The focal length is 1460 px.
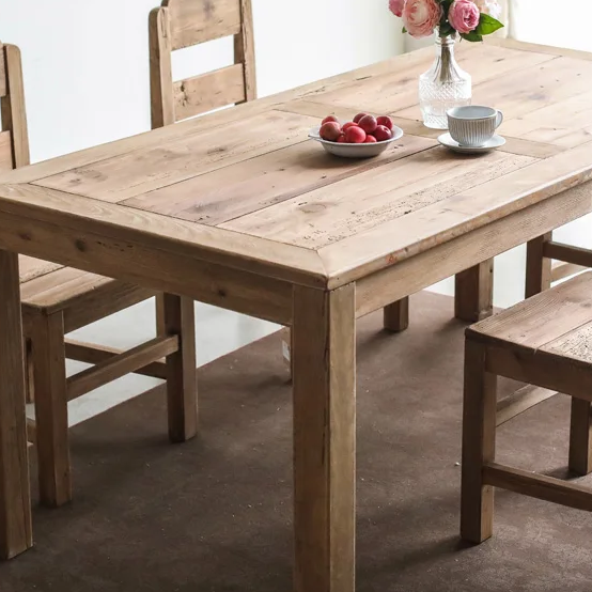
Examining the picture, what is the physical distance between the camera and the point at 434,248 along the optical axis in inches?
103

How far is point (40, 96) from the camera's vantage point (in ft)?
15.2

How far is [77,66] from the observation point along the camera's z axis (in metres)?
4.73

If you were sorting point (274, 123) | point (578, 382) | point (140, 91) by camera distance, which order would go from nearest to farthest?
point (578, 382) → point (274, 123) → point (140, 91)

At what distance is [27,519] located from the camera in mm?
3101

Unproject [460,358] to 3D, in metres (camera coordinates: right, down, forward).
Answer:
(0.45, 0.17, 4.03)

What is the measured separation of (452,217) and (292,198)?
1.10 ft

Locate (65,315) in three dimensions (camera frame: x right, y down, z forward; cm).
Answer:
(-50, 4, 319)

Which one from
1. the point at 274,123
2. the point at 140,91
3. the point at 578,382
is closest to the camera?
the point at 578,382

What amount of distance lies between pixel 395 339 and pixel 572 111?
3.36 feet

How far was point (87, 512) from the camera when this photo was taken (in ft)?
10.8

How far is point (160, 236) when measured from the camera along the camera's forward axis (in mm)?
2578

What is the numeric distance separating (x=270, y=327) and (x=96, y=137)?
105cm

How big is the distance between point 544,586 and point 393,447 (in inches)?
27.9

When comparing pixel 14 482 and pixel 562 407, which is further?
pixel 562 407

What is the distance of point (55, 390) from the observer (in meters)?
3.19

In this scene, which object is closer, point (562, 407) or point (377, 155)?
point (377, 155)

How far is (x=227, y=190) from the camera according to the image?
2.85m

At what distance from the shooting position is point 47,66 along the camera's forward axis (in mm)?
4627

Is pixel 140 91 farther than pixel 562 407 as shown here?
Yes

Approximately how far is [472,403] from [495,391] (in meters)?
0.05

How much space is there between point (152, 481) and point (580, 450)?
100cm

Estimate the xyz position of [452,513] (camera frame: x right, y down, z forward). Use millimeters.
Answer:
(346, 481, 3226)
